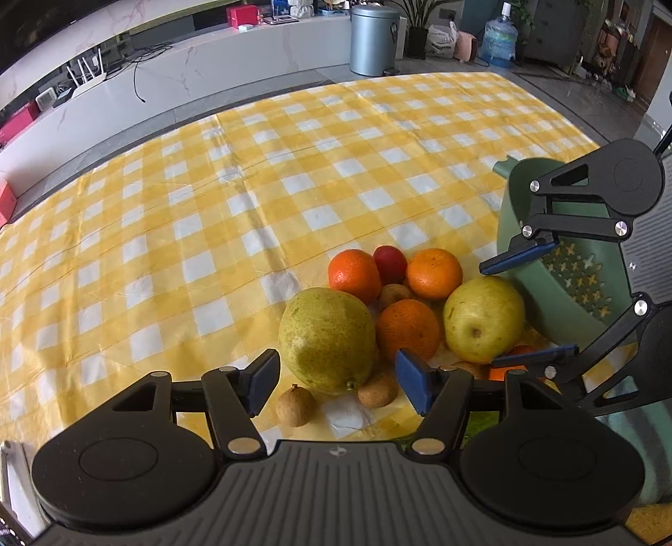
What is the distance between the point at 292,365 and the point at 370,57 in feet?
5.53

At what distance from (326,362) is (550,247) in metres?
0.14

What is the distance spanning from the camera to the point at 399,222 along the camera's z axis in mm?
296

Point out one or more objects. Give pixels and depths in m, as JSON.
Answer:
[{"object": "large green pear", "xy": [327, 338], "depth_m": 0.172}, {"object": "green colander", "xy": [576, 277], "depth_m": 0.268}, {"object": "small red fruit", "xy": [391, 263], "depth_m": 0.244}, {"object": "yellow checked cloth", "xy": [260, 177], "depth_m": 0.330}]

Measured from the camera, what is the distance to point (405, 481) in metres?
0.05

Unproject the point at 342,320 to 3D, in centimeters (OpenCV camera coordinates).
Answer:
(0.3, 2.3, 17.8)

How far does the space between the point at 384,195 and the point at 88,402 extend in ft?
1.15

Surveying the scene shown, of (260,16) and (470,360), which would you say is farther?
(260,16)

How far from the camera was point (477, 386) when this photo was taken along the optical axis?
0.317ft

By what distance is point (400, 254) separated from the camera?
25.0cm

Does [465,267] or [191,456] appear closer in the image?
[191,456]

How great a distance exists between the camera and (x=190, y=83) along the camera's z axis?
1197 mm

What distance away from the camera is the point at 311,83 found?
1346 millimetres

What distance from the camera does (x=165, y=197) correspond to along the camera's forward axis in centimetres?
31.6

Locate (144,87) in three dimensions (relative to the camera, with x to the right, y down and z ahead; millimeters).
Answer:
(-921, -923, 1075)

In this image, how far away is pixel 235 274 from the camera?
0.858ft

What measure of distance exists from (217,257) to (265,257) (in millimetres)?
46

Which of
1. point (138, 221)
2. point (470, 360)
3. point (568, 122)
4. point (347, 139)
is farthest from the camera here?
point (568, 122)
